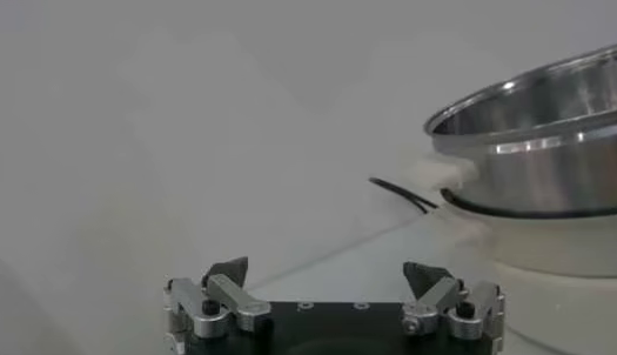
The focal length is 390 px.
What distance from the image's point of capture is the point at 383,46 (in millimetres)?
686

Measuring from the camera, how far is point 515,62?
725 millimetres

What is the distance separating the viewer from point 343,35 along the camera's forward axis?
0.676m

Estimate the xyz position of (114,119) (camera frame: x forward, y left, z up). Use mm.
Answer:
(664, 336, 101)

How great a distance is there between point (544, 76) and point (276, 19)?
1.377 ft

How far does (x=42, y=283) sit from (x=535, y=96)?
2.787ft

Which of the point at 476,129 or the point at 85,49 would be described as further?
the point at 85,49

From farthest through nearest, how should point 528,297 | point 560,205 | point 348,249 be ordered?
point 348,249
point 528,297
point 560,205

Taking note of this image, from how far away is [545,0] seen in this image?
2.323ft

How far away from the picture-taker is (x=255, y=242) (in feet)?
2.384

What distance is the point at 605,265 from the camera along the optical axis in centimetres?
30.6

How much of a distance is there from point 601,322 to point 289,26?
58.3 cm

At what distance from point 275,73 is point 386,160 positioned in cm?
25.9

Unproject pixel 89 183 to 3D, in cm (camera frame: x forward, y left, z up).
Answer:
(67.5, 38.6, -1.1)

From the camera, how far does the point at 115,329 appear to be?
71.2 centimetres

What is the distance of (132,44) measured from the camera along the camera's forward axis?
646 millimetres

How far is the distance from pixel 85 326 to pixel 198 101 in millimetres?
463

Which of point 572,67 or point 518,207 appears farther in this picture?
point 572,67

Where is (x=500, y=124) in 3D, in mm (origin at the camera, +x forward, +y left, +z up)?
(483, -240, 67)

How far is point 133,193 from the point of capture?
27.15 inches

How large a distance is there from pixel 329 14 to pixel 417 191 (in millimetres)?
367

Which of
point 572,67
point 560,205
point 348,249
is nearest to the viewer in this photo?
point 560,205

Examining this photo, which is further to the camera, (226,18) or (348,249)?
(348,249)
